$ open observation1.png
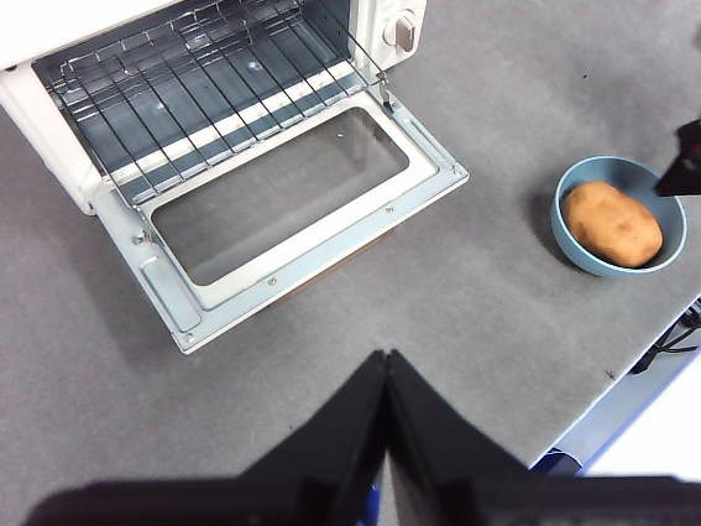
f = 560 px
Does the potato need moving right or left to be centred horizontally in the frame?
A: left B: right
A: left

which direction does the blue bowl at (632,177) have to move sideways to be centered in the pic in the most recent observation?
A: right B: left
B: left

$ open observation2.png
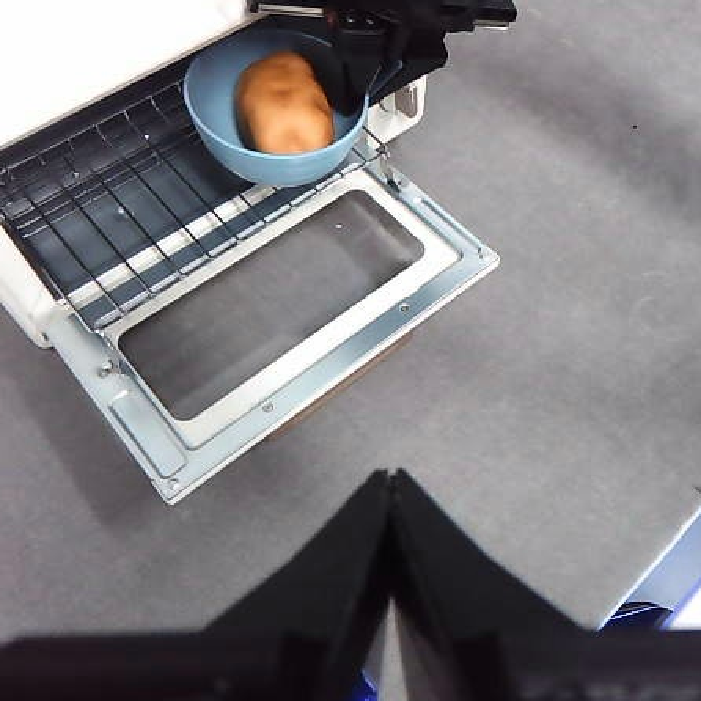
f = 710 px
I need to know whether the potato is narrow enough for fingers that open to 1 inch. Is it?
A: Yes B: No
B: No

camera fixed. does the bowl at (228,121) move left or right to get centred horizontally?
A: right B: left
A: right

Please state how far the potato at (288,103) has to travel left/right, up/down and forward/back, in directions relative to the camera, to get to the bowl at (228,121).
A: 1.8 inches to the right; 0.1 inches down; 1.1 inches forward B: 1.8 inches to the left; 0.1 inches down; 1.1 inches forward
B: 1.8 inches to the left; 0.1 inches down; 1.1 inches forward

